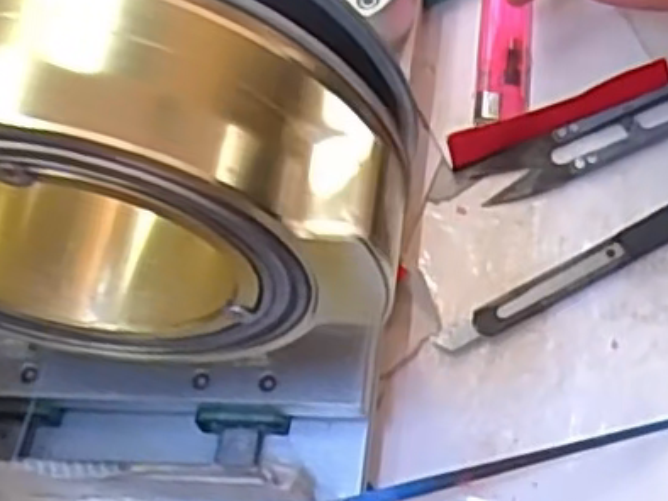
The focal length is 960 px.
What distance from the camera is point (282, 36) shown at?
165 millimetres

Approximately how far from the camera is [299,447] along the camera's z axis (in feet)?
1.000

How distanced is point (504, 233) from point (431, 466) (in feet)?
0.295

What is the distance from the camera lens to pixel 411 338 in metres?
0.335

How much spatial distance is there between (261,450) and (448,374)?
6.8cm

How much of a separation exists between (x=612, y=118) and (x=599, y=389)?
0.110m

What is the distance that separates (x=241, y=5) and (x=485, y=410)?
196 millimetres

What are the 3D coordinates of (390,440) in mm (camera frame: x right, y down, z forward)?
(20, 62, 321)

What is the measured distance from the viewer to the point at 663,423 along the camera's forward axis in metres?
0.302

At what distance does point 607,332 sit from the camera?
32.4cm

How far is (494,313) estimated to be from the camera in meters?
0.332

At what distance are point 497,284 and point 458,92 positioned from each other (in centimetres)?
8.4

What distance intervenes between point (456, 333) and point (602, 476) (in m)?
0.068

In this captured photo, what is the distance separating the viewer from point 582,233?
343 millimetres

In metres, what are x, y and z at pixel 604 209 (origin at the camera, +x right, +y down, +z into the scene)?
(0.100, -0.015, 0.345)

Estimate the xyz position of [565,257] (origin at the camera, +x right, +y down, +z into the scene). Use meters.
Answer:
(0.084, 0.003, 0.339)

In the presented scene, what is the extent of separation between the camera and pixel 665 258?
33.2 cm

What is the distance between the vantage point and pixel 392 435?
1.055 ft
